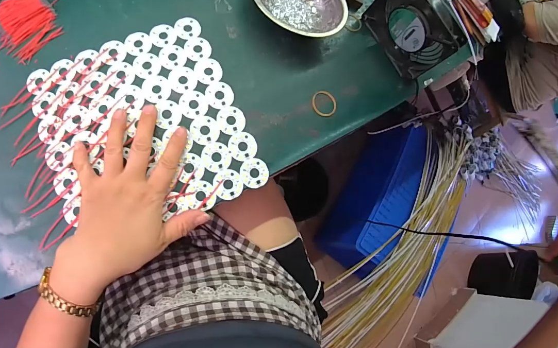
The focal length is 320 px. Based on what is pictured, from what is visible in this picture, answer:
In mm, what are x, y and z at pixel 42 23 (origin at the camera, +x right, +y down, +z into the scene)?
(-269, -178, 265)

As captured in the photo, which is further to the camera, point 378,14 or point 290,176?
point 290,176

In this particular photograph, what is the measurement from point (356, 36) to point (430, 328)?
147.2 cm

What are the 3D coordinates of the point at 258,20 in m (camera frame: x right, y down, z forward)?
(-0.019, -0.193, 0.368)

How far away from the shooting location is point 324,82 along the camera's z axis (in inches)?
15.31

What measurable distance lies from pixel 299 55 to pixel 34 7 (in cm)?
33.9

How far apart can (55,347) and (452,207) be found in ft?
3.966

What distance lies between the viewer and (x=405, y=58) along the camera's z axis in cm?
42.6

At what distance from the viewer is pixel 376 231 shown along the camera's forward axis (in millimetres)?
955

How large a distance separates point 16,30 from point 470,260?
6.908ft

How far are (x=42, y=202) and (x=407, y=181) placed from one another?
103.6 cm

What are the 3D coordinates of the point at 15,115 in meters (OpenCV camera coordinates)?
(-0.275, -0.059, 0.247)

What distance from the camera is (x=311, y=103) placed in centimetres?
37.4

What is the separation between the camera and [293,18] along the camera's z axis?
38.3 cm

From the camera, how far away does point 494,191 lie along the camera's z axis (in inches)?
70.29

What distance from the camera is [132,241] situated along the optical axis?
24.8 centimetres

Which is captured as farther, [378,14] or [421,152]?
[421,152]

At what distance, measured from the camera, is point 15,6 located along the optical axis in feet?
0.777

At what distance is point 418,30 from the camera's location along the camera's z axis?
0.360 m

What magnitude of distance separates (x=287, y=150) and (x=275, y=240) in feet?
0.530
